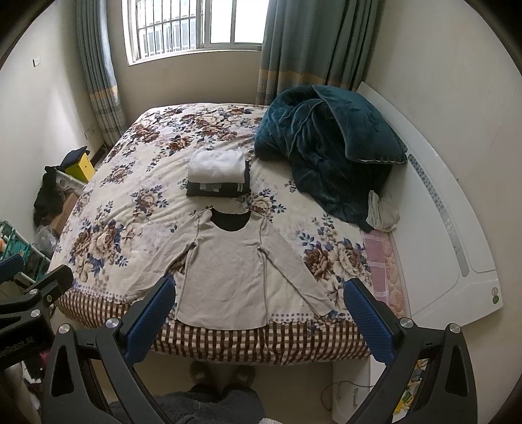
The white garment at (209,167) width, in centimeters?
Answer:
Around 28.4 centimeters across.
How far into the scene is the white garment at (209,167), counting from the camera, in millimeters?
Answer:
938 millimeters or so.
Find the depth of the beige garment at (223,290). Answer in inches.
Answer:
About 29.2 inches.
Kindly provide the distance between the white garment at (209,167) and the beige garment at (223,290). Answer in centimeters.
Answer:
Just about 57.5 centimeters.
